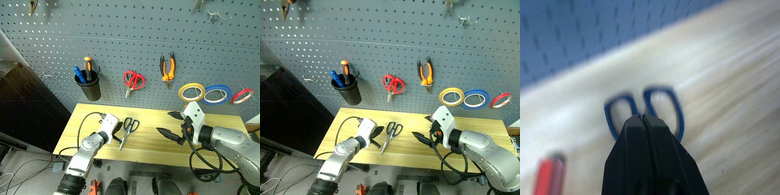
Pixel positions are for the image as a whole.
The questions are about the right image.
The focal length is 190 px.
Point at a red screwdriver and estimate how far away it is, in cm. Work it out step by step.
Position in the image: (545, 188)
Edge pixels: (535, 185), (561, 189)
Size in the image = sqrt((561 - 535)**2 + (189 - 185)**2) = 26 px
Actual size ~ 2.5 cm
Depth = focal length * actual size / size in the image = 190 * 2.5 / 26 = 18.3 cm
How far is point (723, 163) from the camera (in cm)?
18.6
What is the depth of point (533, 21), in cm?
18.6
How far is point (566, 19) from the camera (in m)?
0.201
